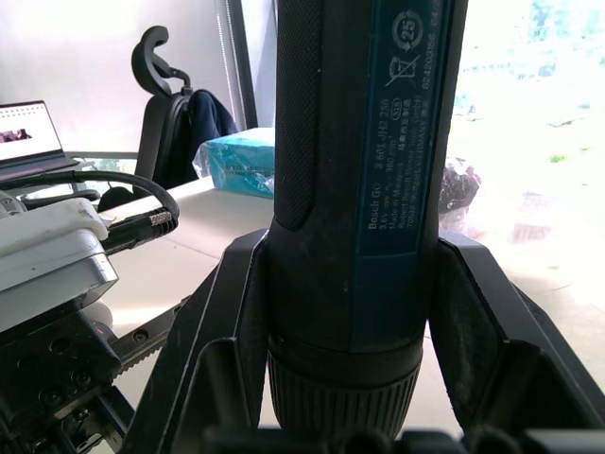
Camera distance of the point at (371, 351)?
[a] 75mm
[b] 132mm
[a] 75mm

What's the z-distance of the point at (267, 250) from the camera?
[a] 158mm
[b] 81mm
[b] 81mm

Quick one: the point at (350, 310) or the point at (33, 413), which is farther out from the camera?
[a] the point at (33, 413)
[b] the point at (350, 310)
[a] the point at (33, 413)

Please report the distance between the lens and the point at (449, 348).
[a] 149mm
[b] 73mm
[c] 35mm
[b] 73mm

At what distance from the camera does the point at (322, 20) appear?
[a] 60mm
[b] 252mm
[c] 123mm
[a] 60mm

What depth would a depth sensor at the camera report for the point at (41, 435)?
[a] 215mm
[b] 707mm
[c] 390mm
[d] 119mm
[d] 119mm

How far does the point at (371, 351) sit from the point at (449, 348) in mm? No need to be exact.
15mm

